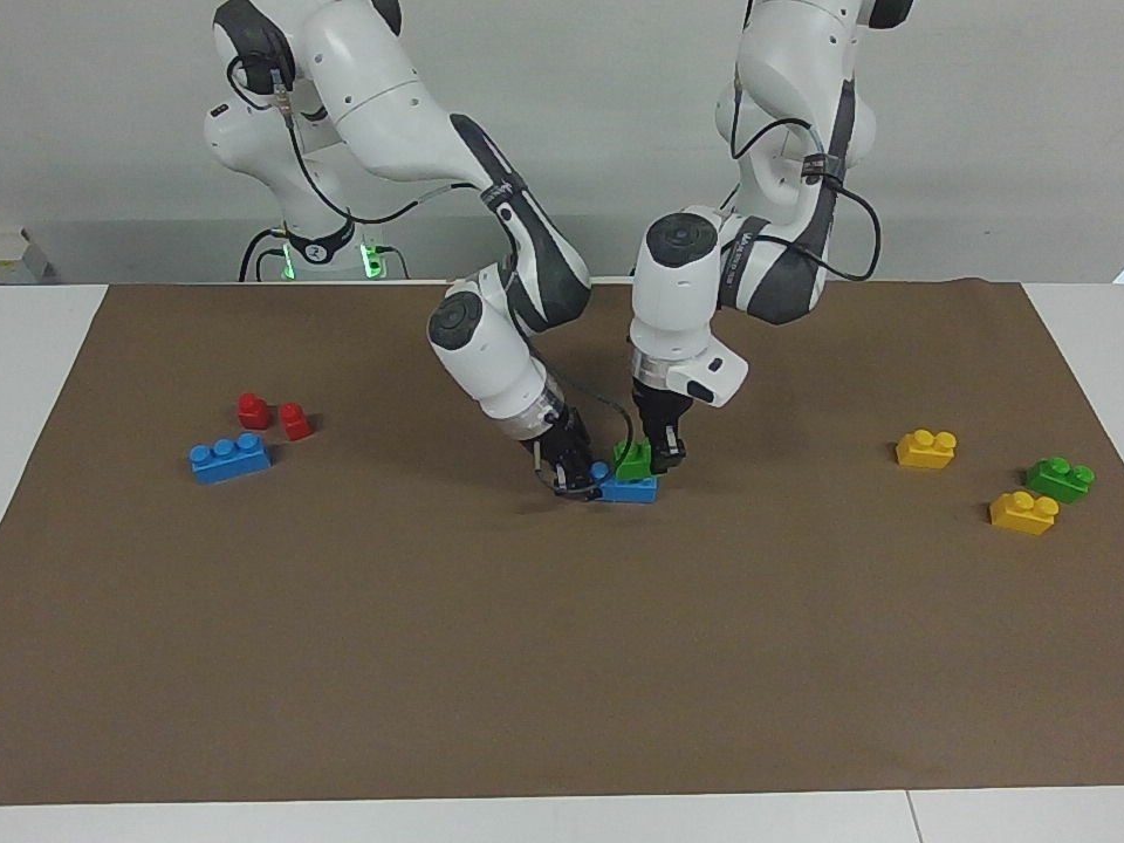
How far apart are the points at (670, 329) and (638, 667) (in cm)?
41.3
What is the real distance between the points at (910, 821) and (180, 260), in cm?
202.4
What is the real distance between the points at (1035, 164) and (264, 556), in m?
2.042
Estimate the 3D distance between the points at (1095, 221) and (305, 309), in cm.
212.2
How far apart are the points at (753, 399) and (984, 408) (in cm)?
35.5
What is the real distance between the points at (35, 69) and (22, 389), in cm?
88.4
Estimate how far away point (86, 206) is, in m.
1.812
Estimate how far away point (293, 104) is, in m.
1.011
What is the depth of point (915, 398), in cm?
110.8
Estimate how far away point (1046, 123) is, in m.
1.748
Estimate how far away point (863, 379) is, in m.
1.128
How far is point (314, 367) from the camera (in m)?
1.132
